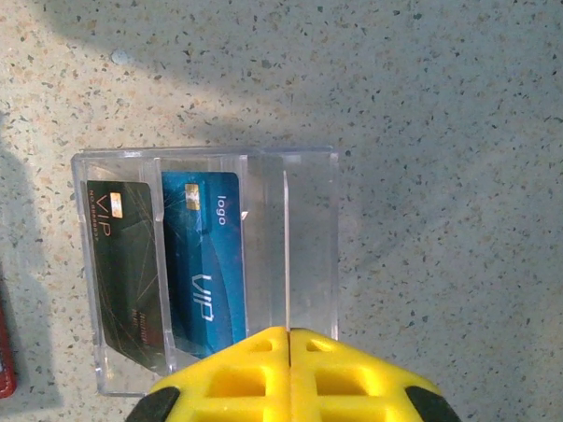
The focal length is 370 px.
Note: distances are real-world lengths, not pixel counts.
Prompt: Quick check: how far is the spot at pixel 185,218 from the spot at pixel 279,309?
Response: I get 8.4 cm.

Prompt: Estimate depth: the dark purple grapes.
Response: I can't spot any dark purple grapes.

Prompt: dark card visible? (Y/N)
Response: Y

